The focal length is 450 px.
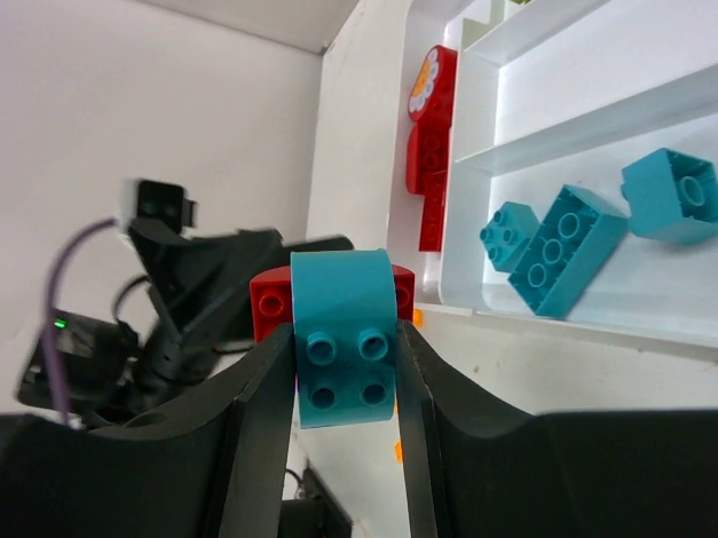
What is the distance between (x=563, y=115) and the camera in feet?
0.88

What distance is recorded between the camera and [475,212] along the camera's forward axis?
31.8 cm

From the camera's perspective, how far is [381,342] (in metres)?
0.14

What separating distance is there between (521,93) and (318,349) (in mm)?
253

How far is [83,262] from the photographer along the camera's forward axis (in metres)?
0.75

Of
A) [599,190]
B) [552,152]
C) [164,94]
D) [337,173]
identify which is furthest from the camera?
[164,94]

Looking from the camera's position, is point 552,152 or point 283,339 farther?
point 552,152

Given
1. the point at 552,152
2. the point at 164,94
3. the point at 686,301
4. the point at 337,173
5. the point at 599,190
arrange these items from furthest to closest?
1. the point at 164,94
2. the point at 337,173
3. the point at 552,152
4. the point at 599,190
5. the point at 686,301

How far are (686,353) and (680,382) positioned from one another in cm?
1.3

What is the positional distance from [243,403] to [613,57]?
261 millimetres

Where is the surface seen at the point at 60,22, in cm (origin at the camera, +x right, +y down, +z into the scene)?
(-49.5, -40.9, 74.7)

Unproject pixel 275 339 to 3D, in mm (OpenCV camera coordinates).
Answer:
(-23, 19, 123)

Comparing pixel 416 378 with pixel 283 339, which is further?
pixel 283 339

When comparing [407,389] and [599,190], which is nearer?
[407,389]

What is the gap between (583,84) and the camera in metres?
0.26

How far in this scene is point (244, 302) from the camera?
277mm

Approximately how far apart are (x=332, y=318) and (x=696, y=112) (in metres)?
0.18

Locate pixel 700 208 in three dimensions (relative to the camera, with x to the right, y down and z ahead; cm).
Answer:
(13.7, -2.4, 17.9)

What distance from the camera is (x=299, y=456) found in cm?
70.4

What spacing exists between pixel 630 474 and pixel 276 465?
88 millimetres

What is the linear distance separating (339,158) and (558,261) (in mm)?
504

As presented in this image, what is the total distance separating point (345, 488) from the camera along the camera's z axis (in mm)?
530

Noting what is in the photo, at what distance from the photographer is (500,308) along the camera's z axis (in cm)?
30.0
